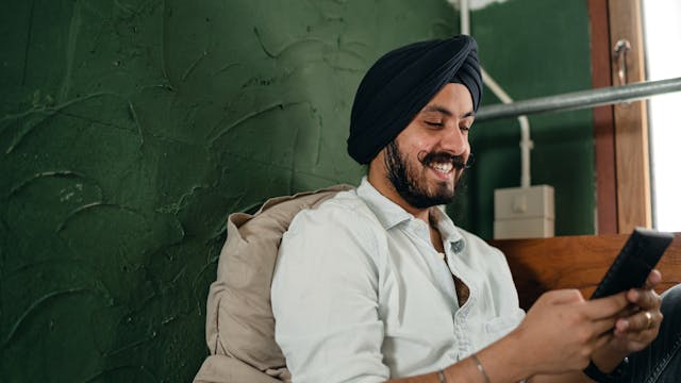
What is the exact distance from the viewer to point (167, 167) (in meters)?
1.09

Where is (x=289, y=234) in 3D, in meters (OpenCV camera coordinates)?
(-0.09, 0.08, 1.04)

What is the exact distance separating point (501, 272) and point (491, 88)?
90 cm

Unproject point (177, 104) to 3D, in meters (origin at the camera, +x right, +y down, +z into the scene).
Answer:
(-0.32, -0.17, 1.12)

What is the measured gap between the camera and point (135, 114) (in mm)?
1039

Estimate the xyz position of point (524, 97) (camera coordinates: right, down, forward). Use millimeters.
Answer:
(628, -322, 1966)

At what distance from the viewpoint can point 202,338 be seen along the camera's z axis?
3.71 ft

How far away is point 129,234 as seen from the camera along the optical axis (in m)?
1.01

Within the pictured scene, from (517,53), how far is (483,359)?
4.78 feet

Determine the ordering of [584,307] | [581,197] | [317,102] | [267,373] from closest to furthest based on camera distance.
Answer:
[584,307], [267,373], [317,102], [581,197]

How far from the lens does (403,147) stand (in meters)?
1.18

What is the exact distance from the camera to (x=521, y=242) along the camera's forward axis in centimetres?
150

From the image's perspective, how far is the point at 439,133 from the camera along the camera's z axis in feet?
3.85

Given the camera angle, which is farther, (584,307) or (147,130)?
(147,130)

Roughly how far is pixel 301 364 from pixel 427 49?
667 mm

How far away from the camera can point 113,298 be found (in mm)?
981

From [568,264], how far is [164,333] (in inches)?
37.4

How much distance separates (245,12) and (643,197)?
1266 millimetres

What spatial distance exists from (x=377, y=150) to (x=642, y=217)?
97cm

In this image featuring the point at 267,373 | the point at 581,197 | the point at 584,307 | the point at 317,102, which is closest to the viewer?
the point at 584,307

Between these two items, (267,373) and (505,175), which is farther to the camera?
(505,175)

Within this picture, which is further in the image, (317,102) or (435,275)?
(317,102)

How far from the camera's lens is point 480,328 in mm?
1096
